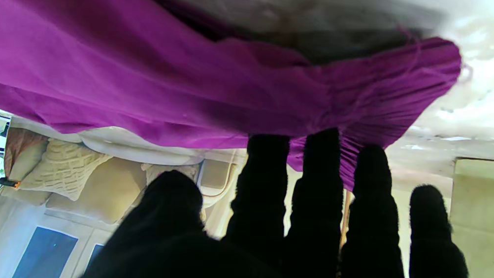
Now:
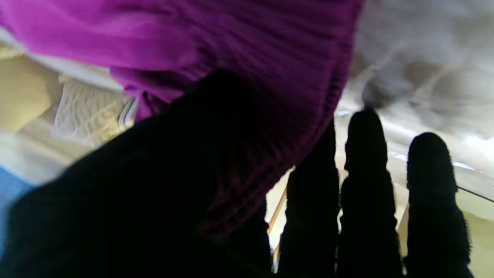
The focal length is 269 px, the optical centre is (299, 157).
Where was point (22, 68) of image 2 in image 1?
[113, 168]
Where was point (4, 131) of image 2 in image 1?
[111, 222]
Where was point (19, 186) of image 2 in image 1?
hidden
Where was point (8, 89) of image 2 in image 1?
[107, 188]
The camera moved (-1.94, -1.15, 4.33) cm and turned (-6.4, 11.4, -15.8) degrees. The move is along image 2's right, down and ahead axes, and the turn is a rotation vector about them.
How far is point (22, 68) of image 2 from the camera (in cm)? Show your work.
In image 1: (113, 168)
Lens distortion: too large to triangulate
Depth: about 72.4 cm
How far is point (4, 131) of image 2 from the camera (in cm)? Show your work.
In image 1: (111, 222)
Lens distortion: too large to triangulate
Depth: about 65.2 cm
